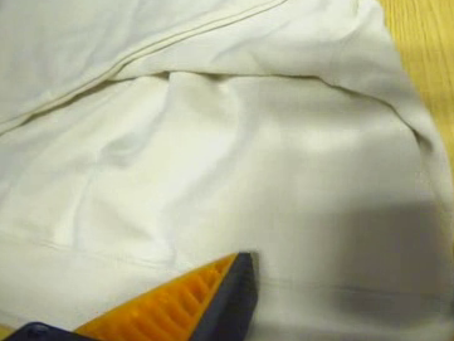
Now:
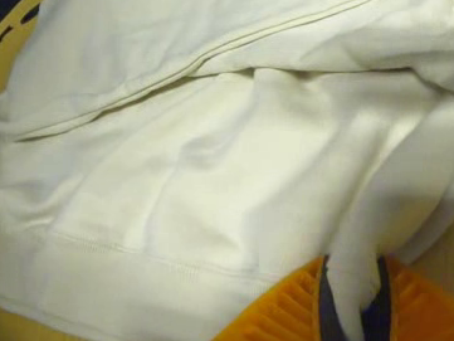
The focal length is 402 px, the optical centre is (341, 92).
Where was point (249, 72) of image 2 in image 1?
[165, 75]
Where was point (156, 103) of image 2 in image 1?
[80, 107]
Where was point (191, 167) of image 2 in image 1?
[111, 167]
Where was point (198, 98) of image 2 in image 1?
[117, 101]
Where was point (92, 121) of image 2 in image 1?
[22, 125]
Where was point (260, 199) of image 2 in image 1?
[177, 193]
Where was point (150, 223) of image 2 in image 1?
[80, 219]
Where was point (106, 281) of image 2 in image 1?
[45, 275]
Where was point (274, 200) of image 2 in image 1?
[189, 194]
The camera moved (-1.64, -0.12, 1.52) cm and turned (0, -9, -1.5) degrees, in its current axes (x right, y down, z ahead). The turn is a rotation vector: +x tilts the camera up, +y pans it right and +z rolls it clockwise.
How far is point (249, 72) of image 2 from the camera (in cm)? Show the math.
Same point in image 1: (165, 75)
Lens distortion: too large to triangulate
Depth by eye ≈ 24.9 cm
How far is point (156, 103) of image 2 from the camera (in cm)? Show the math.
Same point in image 1: (80, 107)
Lens distortion: too large to triangulate
Depth by eye ≈ 25.0 cm
